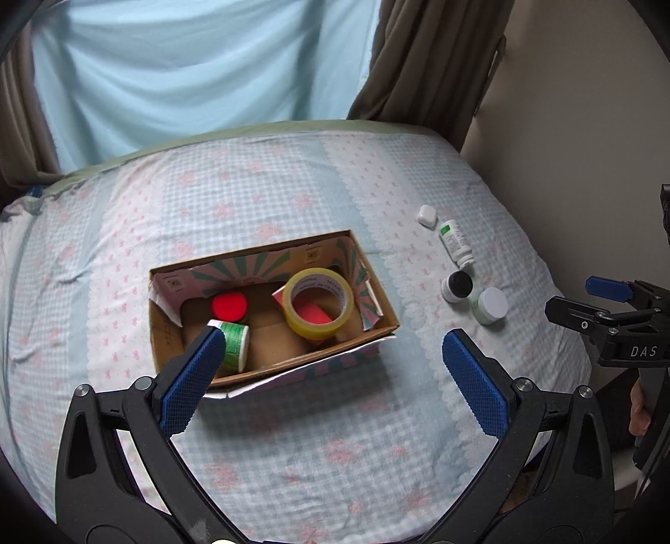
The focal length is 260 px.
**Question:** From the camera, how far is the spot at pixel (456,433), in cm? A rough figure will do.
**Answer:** 32 cm

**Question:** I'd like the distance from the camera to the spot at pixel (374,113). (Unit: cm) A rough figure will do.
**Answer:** 81 cm

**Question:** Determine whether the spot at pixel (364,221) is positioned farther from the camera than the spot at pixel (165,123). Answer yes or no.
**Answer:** no

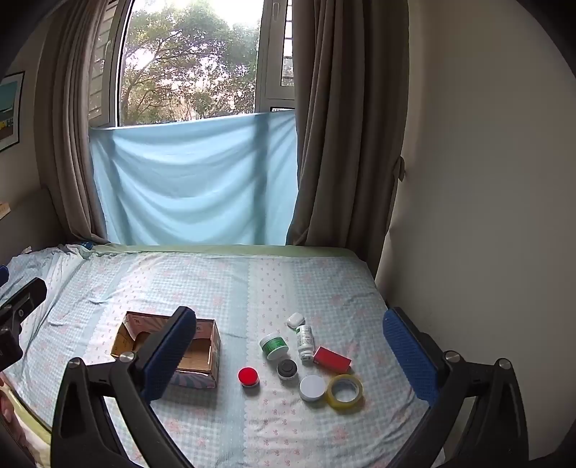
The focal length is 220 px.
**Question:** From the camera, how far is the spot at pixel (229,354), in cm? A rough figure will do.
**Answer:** 59 cm

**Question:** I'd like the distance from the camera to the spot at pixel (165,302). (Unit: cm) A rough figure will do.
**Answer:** 73 cm

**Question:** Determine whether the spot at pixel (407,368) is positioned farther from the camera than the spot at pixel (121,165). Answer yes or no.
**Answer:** no

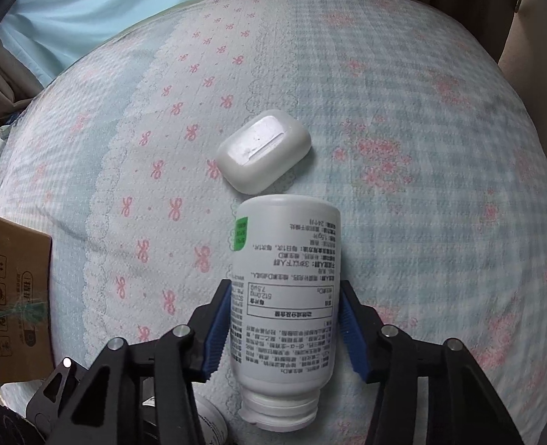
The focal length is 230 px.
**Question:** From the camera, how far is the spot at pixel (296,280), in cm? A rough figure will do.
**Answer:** 8 cm

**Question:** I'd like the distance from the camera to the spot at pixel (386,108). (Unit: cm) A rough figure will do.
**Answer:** 14 cm

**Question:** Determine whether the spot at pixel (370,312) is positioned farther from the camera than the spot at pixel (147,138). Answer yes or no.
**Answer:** no

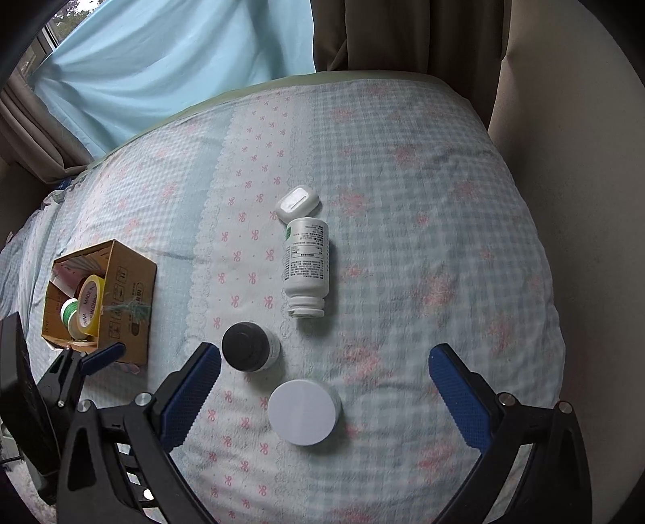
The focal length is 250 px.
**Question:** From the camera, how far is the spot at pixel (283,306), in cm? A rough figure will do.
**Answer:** 29 cm

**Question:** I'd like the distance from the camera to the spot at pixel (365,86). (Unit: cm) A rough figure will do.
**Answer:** 40 cm

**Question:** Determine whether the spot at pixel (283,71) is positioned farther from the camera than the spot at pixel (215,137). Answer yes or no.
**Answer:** yes

